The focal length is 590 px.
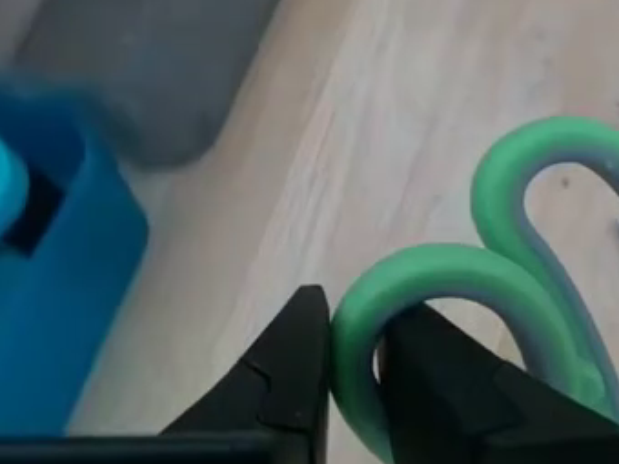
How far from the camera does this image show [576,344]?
10.2 centimetres

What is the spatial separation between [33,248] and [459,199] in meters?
0.151

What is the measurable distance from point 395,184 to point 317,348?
0.157m

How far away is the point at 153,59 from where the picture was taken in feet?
0.617

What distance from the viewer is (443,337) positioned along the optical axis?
83mm

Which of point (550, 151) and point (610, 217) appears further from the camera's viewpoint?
point (610, 217)

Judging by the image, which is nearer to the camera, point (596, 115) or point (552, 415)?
point (552, 415)

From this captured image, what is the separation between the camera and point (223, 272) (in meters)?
0.229

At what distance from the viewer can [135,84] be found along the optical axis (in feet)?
0.609

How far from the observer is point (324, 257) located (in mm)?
224

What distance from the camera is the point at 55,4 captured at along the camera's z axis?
0.949 ft

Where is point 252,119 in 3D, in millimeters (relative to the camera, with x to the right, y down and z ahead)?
(-25, -48, 249)

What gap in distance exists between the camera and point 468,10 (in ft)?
0.815

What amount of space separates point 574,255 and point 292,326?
0.507ft

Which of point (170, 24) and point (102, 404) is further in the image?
point (102, 404)

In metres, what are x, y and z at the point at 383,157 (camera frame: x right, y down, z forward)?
(0.029, -0.030, 0.233)

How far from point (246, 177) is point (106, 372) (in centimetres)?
9.3

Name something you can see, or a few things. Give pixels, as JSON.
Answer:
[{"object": "green scissors", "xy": [561, 279]}]
